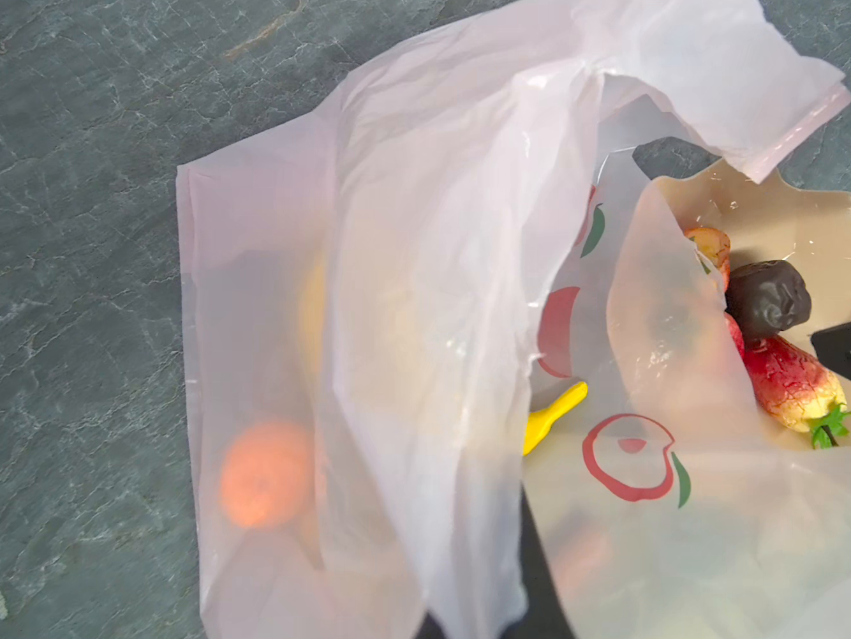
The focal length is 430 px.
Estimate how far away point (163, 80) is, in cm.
33.7
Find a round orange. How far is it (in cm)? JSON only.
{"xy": [266, 468], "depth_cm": 28.1}
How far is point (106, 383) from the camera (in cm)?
28.6
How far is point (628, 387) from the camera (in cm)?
28.6
